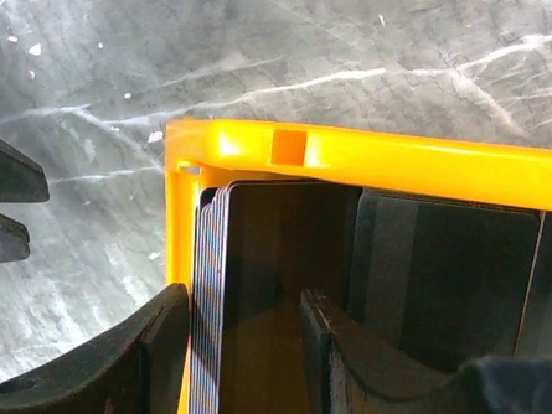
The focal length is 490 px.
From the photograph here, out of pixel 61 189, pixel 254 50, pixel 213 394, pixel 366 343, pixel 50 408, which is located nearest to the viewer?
pixel 50 408

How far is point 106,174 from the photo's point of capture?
0.204 meters

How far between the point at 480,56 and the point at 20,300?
0.222 metres

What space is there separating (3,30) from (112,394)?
0.190m

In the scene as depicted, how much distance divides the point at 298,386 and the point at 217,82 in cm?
11.1

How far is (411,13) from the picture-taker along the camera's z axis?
15.9 cm

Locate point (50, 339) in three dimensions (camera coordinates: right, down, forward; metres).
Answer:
(-0.109, 0.063, 0.228)

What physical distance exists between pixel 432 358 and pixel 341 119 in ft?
0.277

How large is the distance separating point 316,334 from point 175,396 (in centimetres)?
5.1

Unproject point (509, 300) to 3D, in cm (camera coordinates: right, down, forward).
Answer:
(7.0, 2.8, 14.7)

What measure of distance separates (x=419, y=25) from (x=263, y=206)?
0.078 metres

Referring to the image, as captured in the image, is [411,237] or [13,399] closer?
[13,399]

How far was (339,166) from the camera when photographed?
4.00 inches

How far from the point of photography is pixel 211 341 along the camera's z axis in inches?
5.46

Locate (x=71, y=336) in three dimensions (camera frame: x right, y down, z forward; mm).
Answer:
(-96, 61, 223)

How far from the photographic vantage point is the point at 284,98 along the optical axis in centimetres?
17.5

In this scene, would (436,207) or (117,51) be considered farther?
(117,51)

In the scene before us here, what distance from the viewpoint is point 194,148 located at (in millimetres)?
133

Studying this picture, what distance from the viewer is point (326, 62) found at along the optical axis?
169mm

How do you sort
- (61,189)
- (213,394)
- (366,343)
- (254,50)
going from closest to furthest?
1. (366,343)
2. (213,394)
3. (254,50)
4. (61,189)

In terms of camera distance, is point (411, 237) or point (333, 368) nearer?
point (333, 368)

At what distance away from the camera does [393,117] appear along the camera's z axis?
165 millimetres

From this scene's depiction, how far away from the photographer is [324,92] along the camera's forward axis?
0.171 meters
